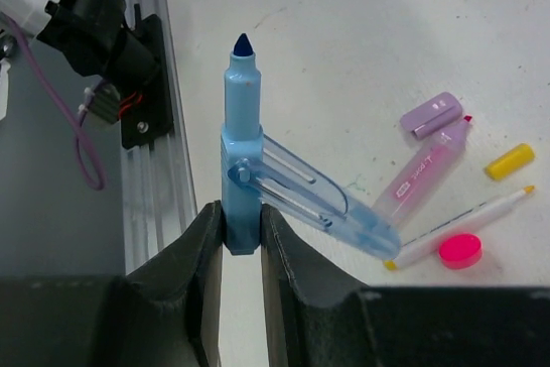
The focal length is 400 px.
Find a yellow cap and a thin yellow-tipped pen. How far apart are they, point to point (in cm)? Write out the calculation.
Yellow cap: at (510, 159), depth ≈ 27.2 cm
Thin yellow-tipped pen: at (464, 223), depth ≈ 27.0 cm
Offset in the image plane ≈ 5.5 cm
Depth offset = 27.2 - 27.0 = 0.2 cm
Total distance = sqrt(offset in the image plane^2 + depth offset^2) = sqrt(5.5^2 + 0.2^2) = 5.5 cm
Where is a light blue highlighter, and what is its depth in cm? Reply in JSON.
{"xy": [243, 188], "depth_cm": 12.1}
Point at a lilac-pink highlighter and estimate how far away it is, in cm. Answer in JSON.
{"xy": [424, 172], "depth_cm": 29.1}
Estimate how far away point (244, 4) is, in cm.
48.2
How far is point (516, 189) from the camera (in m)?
0.270
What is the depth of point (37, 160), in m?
0.549
